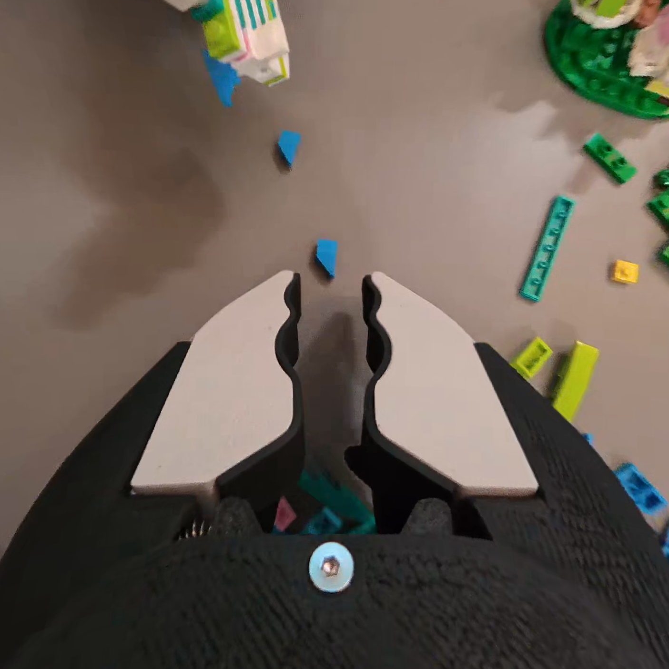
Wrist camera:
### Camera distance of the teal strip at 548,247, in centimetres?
~15.8 centimetres

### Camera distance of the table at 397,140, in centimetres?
~16.4 centimetres

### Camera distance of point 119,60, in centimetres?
~16.3 centimetres

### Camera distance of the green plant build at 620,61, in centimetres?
~16.0 centimetres

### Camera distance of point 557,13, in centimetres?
~16.4 centimetres

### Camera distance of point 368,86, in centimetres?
~16.5 centimetres

